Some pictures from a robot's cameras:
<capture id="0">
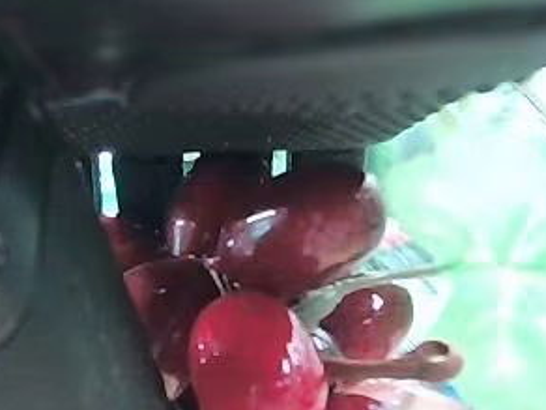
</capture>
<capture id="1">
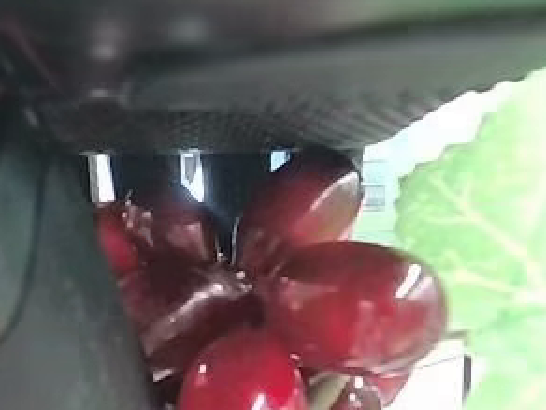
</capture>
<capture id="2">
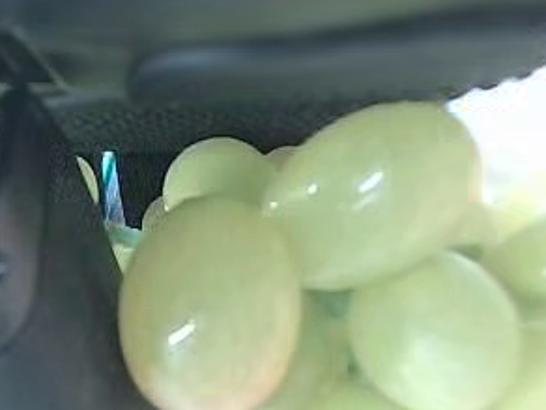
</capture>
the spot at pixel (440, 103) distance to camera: 3 inches
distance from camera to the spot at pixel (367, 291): 3 inches
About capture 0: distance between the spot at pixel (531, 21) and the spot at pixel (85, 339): 2 inches
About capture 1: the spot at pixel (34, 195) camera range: 2 inches
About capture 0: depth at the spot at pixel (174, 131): 3 inches
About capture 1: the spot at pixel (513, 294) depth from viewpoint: 4 inches
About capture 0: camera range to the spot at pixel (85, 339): 2 inches
